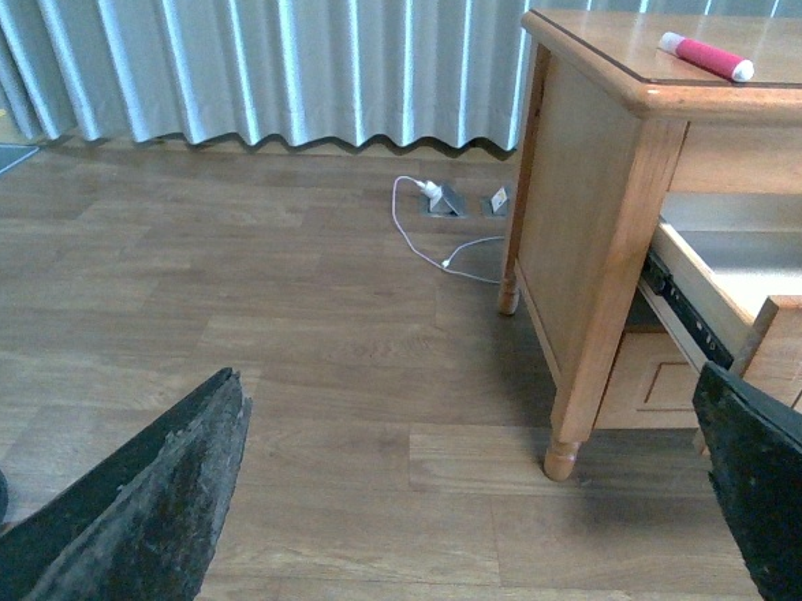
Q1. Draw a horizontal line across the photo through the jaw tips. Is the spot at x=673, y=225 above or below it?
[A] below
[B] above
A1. B

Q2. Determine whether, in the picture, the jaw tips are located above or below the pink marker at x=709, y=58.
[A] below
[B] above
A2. A

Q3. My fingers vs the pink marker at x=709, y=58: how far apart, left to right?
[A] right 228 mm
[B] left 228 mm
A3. A

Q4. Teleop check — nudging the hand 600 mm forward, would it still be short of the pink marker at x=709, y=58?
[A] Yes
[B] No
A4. B

